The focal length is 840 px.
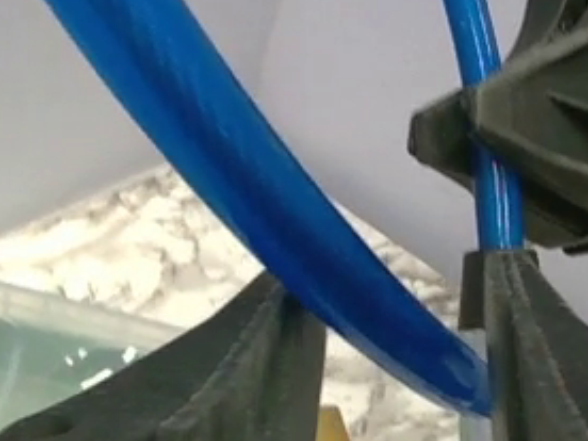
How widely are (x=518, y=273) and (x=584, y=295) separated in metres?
0.763

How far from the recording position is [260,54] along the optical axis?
977mm

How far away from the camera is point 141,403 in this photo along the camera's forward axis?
3.35 inches

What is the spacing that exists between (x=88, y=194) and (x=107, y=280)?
121 mm

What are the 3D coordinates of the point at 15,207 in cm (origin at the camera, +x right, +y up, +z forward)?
(-24.6, 1.3, 80.6)

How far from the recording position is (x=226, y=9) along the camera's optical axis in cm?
87.8

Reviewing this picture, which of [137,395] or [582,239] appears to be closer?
[137,395]

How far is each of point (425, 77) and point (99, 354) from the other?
0.525m

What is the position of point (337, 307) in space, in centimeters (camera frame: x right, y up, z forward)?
(0.7, -1.3, 12.3)

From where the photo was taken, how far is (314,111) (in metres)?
0.975

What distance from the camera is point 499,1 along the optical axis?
2.555 feet

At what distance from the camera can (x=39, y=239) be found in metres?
0.814

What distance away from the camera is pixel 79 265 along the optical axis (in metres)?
0.799

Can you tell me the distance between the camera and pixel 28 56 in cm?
71.6

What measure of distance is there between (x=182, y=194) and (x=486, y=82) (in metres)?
0.715

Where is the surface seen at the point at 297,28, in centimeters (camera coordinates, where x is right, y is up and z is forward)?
(0.4, 21.6, 94.6)

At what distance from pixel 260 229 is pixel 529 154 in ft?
0.407

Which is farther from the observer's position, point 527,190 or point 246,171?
point 527,190

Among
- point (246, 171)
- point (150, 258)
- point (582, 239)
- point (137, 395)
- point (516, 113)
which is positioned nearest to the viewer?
point (137, 395)

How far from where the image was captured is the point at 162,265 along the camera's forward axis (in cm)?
82.4

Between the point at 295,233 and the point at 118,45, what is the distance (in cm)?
3.4

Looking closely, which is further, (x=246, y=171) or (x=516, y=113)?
(x=516, y=113)

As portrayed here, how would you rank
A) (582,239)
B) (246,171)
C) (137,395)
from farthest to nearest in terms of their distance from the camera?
(582,239) > (246,171) > (137,395)
